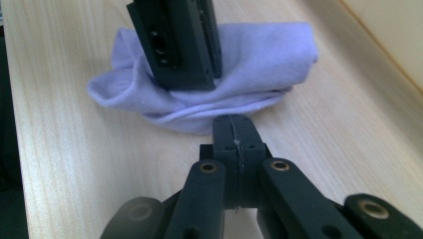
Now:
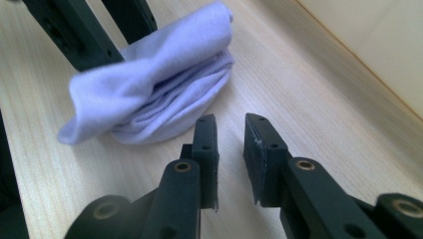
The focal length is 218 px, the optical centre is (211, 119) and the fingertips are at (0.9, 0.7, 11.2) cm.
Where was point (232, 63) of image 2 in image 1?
[288, 90]
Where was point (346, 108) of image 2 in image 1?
[406, 150]
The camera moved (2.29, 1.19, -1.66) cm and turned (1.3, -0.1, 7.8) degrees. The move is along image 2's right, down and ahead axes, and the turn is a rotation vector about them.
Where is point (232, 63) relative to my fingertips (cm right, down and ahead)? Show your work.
Match in image 1: (288, 90)
Lens distortion: small
Corrected for the turn = (288, 90) rotated by (-1.3, 0.1, -7.8) degrees = (284, 85)
Parallax in x = 284 - 232 = 52 px
Pixels from centre = 284 - 211 = 73 px
Depth = (focal length * move right - pixels from centre * move ahead) / parallax = (218 * 2.29 - 73 * (-1.66)) / 52 = (499.22 - (-121.18)) / 52 = 620.4 / 52 = 11.9 cm
Right of the camera = (x - centre x) * depth / focal length = (232 - 211) * 11.9 / 218 = 1.1 cm
Down from the camera = (y - centre y) * depth / focal length = (63 - 119) * 11.9 / 218 = -3.1 cm
Offset = (right, down, depth) - fingertips = (1.1, -3.1, 11.9) - (0.9, 0.7, 11.2) = (0.2, -3.8, 0.7) cm
Between the fingers? no
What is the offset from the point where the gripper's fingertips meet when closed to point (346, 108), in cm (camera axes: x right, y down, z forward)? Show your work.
Match in image 1: (406, 150)
Lens distortion: small
Corrected for the turn = (406, 150) rotated by (-1.3, 0.1, -7.8) degrees = (410, 128)
Parallax in x = 410 - 346 = 64 px
Pixels from centre = 410 - 211 = 199 px
Depth = (focal length * move right - pixels from centre * move ahead) / parallax = (218 * 2.29 - 199 * (-1.66)) / 64 = (499.22 - (-330.34)) / 64 = 829.56 / 64 = 13.0 cm
Right of the camera ≈ 8.2 cm
Down from the camera ≈ -0.7 cm
Offset = (right, down, depth) - fingertips = (8.2, -0.7, 13.0) - (0.9, 0.7, 11.2) = (7.3, -1.4, 1.8) cm
Between the fingers? no
